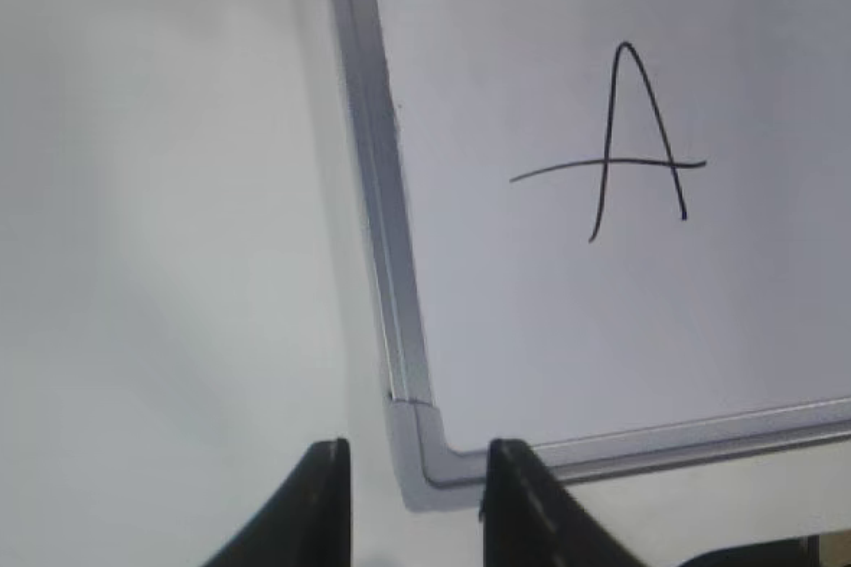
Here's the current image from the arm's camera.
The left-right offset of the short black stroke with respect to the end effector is 0.086 m right.
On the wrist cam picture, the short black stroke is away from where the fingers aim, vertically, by 0.069 m up.
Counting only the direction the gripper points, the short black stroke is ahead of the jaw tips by 0.211 m.
